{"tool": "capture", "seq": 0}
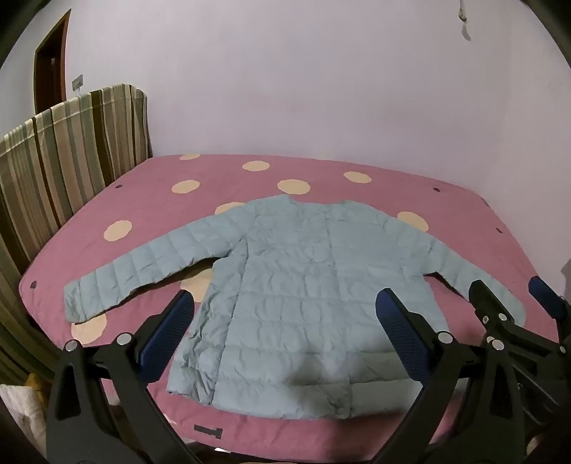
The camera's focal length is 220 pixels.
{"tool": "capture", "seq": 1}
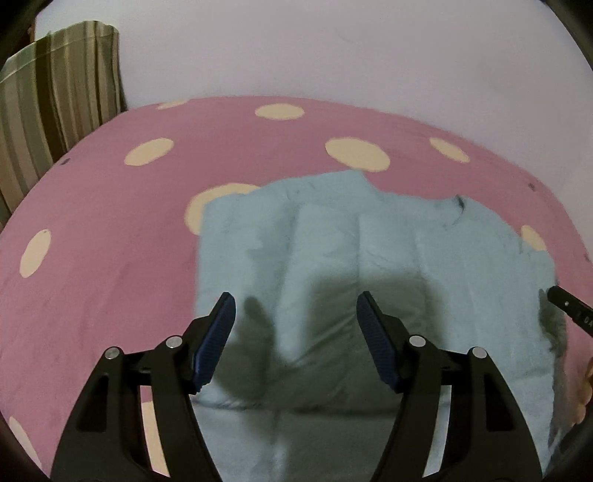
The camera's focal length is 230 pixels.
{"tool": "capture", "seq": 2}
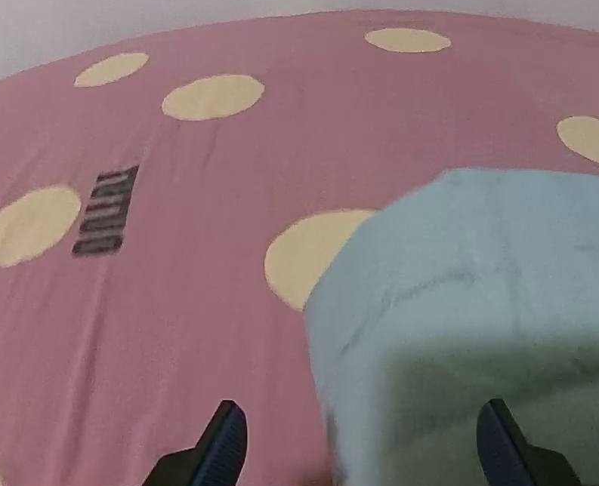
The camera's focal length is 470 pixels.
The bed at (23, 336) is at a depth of 26.1 cm.
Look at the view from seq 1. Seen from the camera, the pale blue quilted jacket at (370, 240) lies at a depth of 20.8 cm.
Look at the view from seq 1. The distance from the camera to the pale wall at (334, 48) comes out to 43.0 cm.
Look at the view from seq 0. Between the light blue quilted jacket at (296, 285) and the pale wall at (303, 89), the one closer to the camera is the light blue quilted jacket.
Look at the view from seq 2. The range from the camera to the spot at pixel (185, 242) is 31.1 cm.
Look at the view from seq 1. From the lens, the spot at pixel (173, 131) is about 39.6 cm away.
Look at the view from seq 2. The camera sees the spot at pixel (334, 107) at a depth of 43.2 cm.
